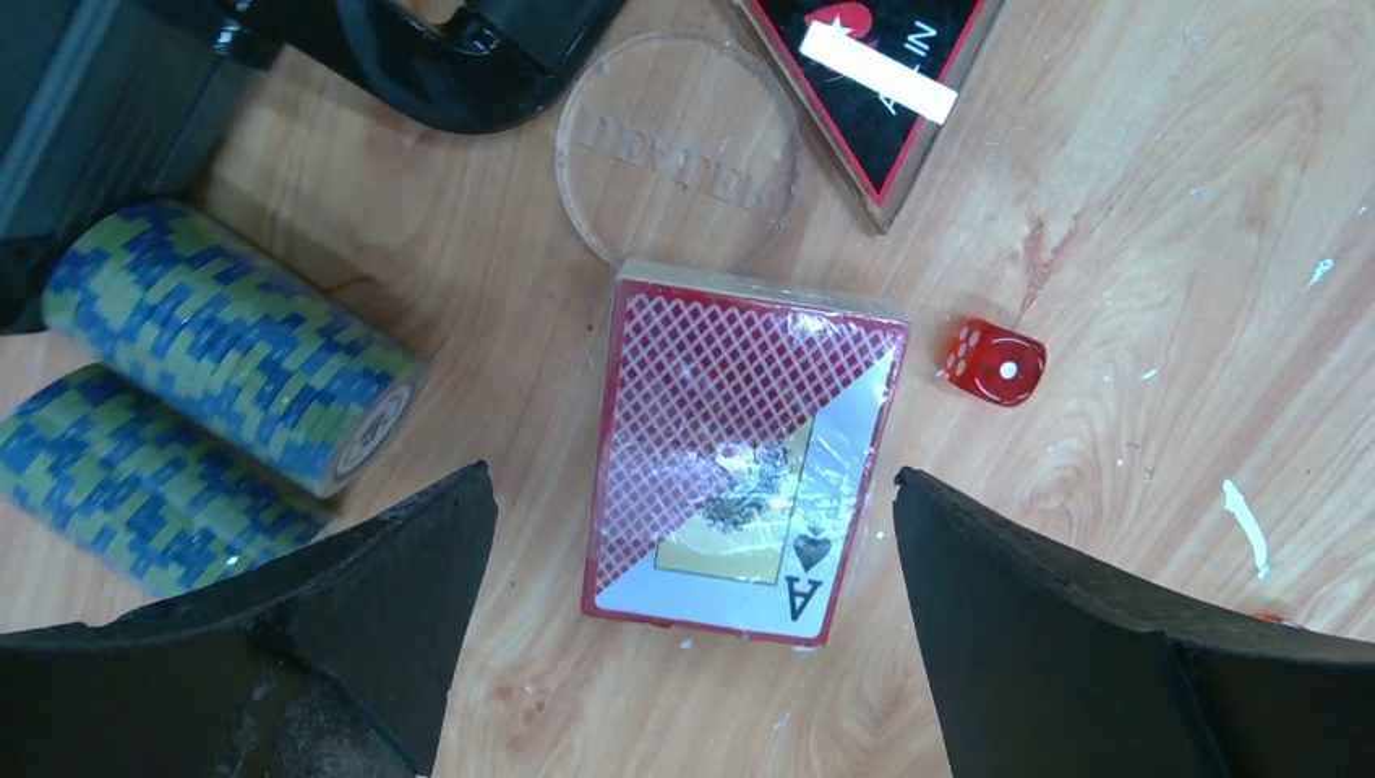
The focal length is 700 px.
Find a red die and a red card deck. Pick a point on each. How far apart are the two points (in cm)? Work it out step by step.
Red die: pixel (993, 360), depth ≈ 16.5 cm
Red card deck: pixel (743, 454), depth ≈ 16.3 cm
Gap in the image plane ≈ 6.3 cm
Depth gap = 16.5 − 16.3 = 0.2 cm
Distance = √(gap in the image plane² + depth gap²) = √(6.3² + 0.2²) = 6.3 cm
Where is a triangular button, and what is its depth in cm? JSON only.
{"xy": [884, 81], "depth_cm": 15.8}
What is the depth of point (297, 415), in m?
0.149
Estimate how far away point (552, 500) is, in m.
0.196
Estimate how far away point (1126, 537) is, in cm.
19.4
